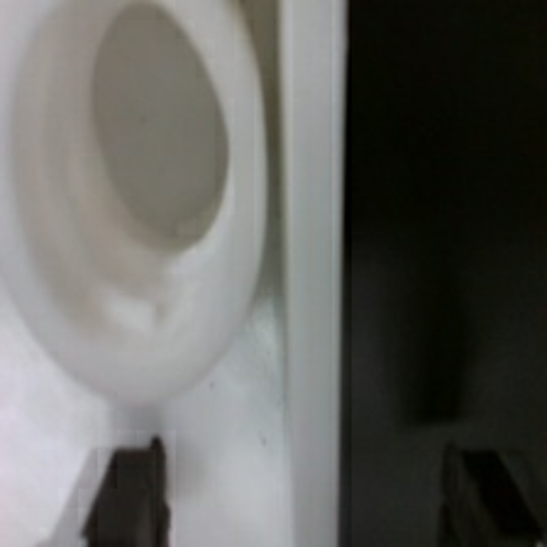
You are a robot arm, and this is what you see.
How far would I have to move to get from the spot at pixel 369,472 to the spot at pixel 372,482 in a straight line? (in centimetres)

0.2 centimeters

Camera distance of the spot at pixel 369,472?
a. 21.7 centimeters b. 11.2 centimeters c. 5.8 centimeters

b

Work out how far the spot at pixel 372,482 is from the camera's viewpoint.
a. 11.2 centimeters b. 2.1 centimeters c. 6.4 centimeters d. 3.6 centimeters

a

